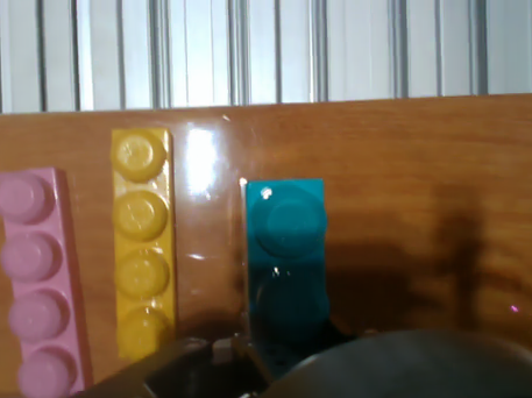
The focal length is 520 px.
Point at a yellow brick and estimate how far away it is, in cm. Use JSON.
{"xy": [141, 146], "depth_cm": 26.2}
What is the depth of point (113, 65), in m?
0.300
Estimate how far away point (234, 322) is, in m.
0.299
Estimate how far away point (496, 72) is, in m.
0.296
